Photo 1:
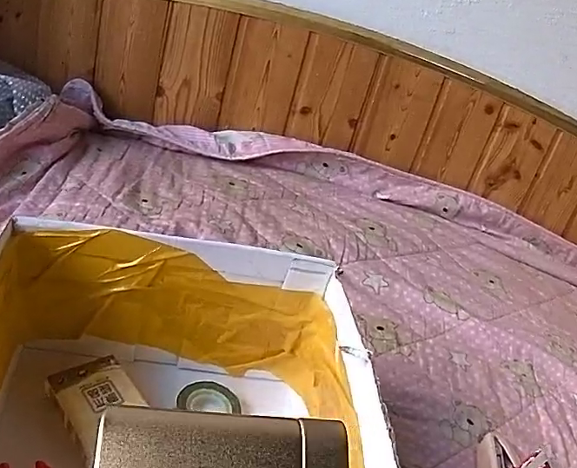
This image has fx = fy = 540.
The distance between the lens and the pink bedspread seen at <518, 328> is 61.5 cm.
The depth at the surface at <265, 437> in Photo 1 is 9.9 cm.
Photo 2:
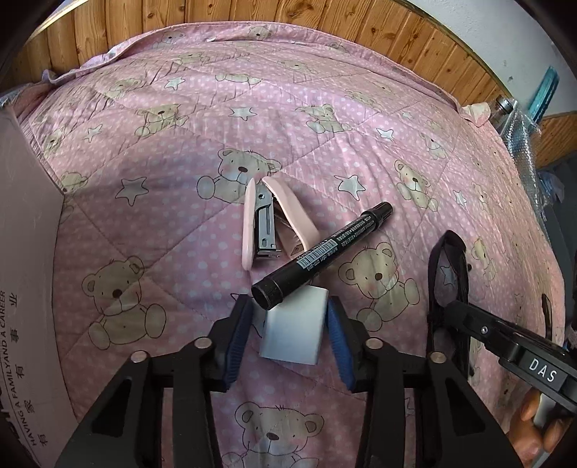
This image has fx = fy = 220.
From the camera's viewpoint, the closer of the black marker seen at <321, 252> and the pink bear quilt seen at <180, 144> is the black marker.
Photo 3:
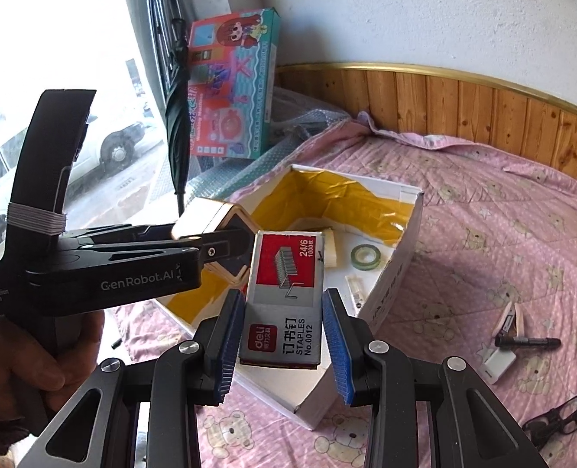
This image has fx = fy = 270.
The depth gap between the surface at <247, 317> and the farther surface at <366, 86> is 56.6 cm.
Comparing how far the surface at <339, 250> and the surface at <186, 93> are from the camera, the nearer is the surface at <339, 250>.
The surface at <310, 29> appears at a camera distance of 66.9 cm.
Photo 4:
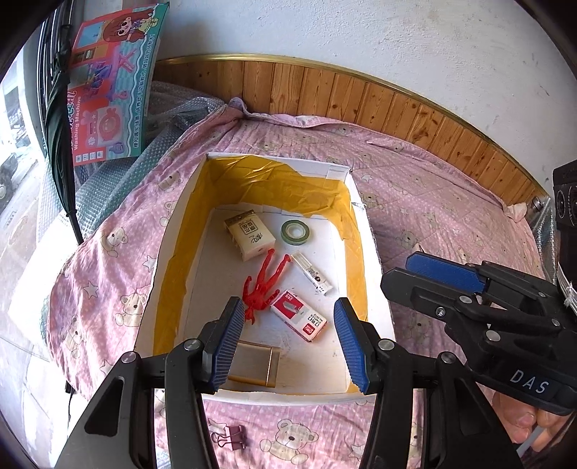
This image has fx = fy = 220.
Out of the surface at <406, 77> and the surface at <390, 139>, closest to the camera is the surface at <406, 77>.
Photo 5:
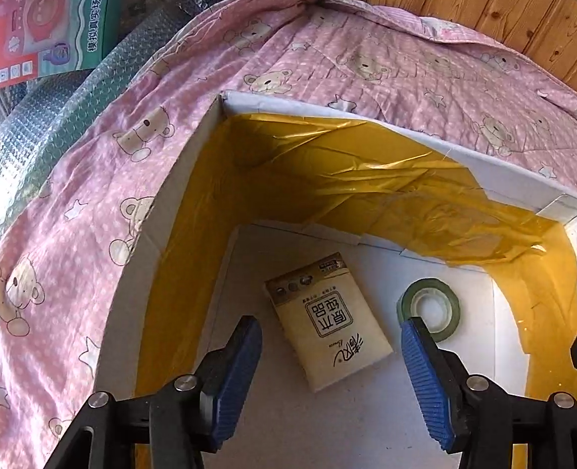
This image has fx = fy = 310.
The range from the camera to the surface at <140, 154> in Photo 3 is 371.1 cm.
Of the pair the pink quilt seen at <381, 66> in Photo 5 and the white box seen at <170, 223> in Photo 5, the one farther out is the pink quilt.
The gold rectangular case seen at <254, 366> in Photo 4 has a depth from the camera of 20.9 cm.
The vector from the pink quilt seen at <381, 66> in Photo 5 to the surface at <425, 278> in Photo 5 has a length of 26.3 cm.
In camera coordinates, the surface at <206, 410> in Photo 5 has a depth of 7.2 cm.
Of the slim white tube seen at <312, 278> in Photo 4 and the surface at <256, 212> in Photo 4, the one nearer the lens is the slim white tube seen at <312, 278> in Photo 4.
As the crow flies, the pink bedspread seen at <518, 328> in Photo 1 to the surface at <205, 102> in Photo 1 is 50.5 cm.
